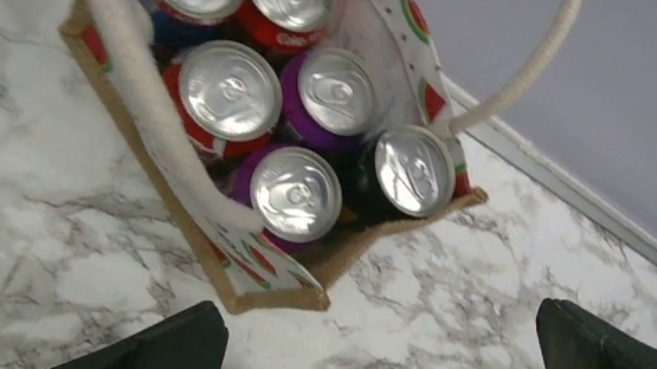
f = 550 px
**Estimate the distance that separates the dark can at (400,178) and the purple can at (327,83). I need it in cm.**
My estimate is 7.4 cm.

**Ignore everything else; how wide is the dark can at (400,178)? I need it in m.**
Roughly 0.068 m.

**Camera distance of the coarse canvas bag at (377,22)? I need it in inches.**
Approximately 13.5 in.

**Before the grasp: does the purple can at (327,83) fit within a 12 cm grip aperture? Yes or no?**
Yes.

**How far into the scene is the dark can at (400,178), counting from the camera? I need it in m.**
Around 0.311 m.

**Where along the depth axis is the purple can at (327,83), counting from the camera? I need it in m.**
The depth is 0.324 m.

